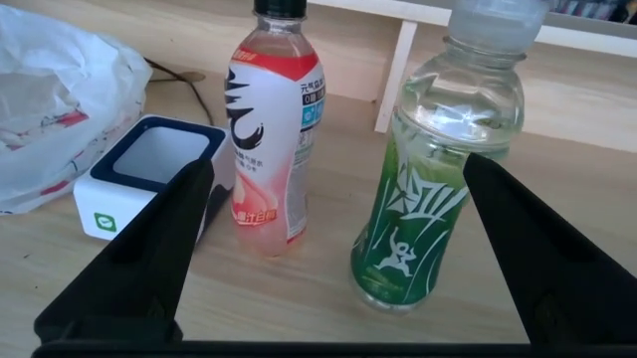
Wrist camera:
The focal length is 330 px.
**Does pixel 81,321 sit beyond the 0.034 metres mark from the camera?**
yes

